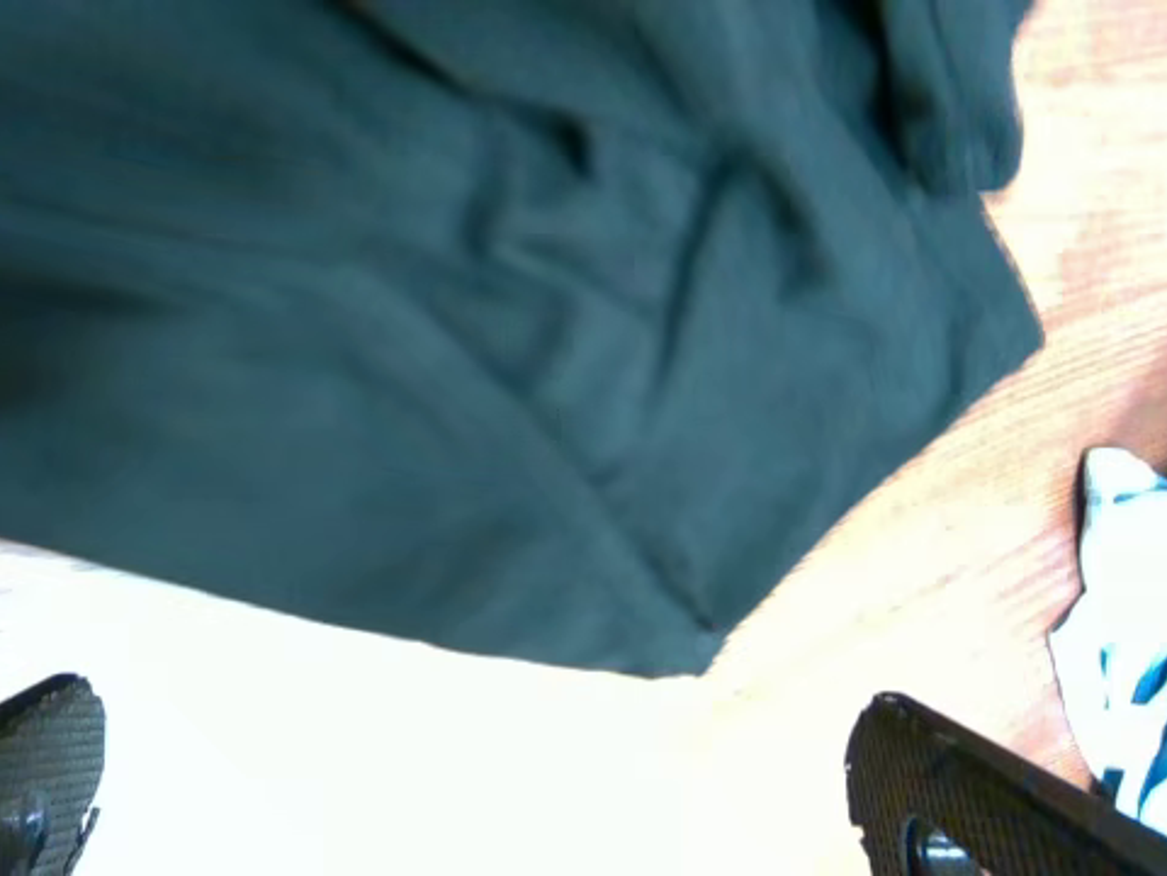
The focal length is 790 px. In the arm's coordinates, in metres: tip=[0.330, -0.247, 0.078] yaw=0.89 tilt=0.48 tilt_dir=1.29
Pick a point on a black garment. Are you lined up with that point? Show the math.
Black garment: at (416, 317)
Going straight down, the gripper lands at: (301, 492)
Gap right in the image ≈ 0.027 m
Gap up in the image ≈ 0.036 m
Image right, in the arm's axes = (cos(yaw), sin(yaw)) = (cos(0.89), sin(0.89)) = (0.629, 0.777)
Image up, in the arm's axes = (-sin(yaw), cos(yaw)) = (-0.777, 0.629)
Move = gap right × image right + gap up × image up = 0.027 × (0.629, 0.777) + 0.036 × (-0.777, 0.629) = (-0.011, 0.044) m
Target = tip + move = (0.330, -0.247) + (-0.011, 0.044) = (0.319, -0.203) m
Distance to move = √((-0.011)² + 0.044²) = 0.045 m
Lined up (within 0.02 m)? 0.045 ≥ 0.02, so no
